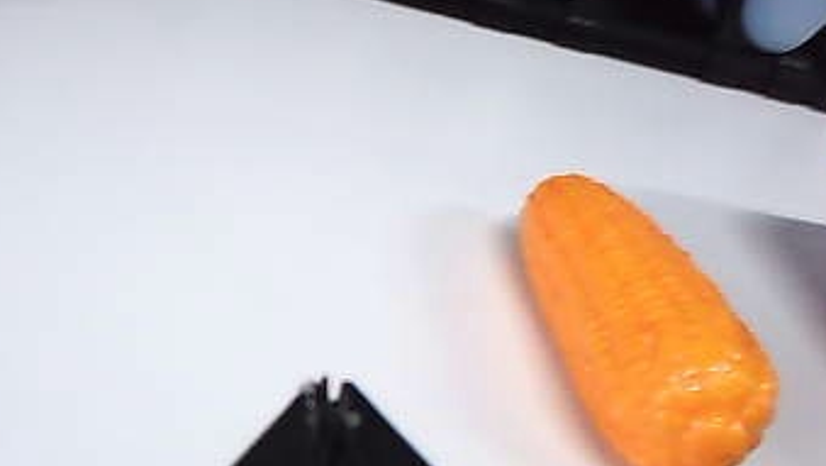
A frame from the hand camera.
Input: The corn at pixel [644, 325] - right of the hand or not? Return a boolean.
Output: true
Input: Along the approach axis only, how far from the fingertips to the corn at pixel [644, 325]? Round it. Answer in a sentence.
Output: Ignoring sideways offset, the corn at pixel [644, 325] is ahead of the fingertips along the gripper's axis by 17 cm.
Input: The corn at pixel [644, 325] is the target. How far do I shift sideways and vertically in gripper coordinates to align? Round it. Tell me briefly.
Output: It's 9 cm right and 7 cm down.
